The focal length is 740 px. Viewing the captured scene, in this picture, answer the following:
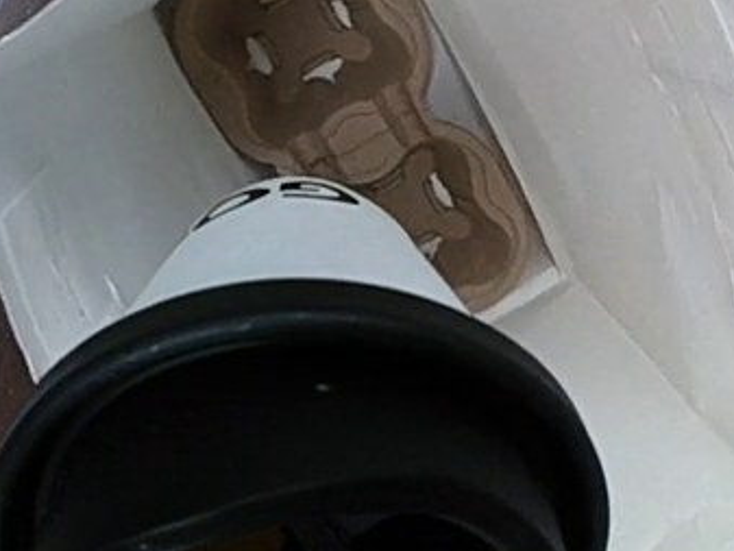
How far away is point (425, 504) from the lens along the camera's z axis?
0.234 feet

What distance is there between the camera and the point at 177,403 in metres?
0.08

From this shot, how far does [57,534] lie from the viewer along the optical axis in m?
0.07

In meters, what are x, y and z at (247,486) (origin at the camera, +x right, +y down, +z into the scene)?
(-0.011, 0.020, 0.067)

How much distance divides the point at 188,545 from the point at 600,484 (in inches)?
2.12

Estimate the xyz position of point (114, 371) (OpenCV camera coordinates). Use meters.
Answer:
(-0.028, 0.011, 0.079)

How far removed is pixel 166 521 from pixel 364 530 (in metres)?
0.02

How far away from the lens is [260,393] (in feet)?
0.26

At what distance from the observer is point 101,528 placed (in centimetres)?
6.8

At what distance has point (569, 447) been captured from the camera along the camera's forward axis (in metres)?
0.09

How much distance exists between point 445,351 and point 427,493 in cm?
1.7

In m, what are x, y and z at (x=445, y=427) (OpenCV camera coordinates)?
(0.009, 0.016, 0.078)

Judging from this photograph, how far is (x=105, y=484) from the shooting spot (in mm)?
73

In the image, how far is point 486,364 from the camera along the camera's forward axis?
0.08 metres

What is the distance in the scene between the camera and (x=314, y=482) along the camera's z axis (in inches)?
2.62
